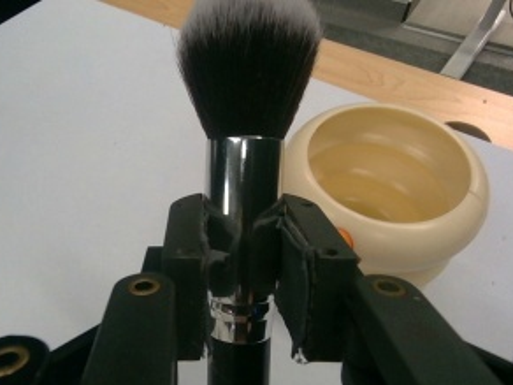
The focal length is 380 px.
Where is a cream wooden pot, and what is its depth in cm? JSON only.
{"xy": [380, 164], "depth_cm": 23.9}
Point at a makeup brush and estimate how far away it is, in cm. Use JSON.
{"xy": [248, 46], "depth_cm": 7.7}
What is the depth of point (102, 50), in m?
0.443
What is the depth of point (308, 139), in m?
0.202
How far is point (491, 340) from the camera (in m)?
0.230
